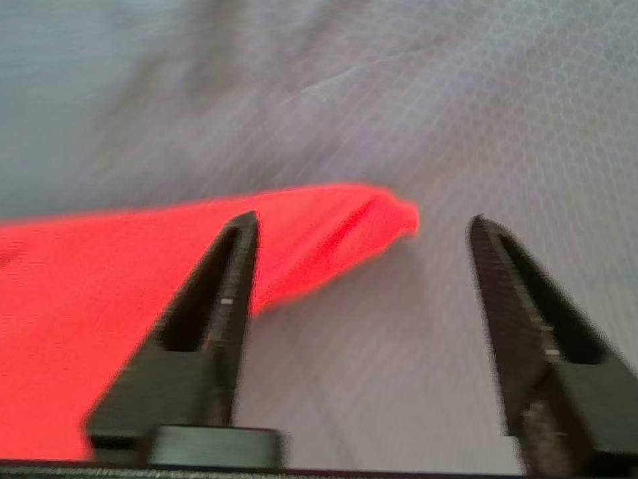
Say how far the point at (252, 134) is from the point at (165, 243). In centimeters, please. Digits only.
6.9
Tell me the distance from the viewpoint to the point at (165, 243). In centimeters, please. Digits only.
21.5
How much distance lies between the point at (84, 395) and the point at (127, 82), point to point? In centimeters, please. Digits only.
15.3
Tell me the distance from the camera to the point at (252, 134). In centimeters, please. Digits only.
20.9
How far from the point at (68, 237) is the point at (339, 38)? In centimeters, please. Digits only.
16.3
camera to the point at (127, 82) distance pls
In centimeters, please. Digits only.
20.2
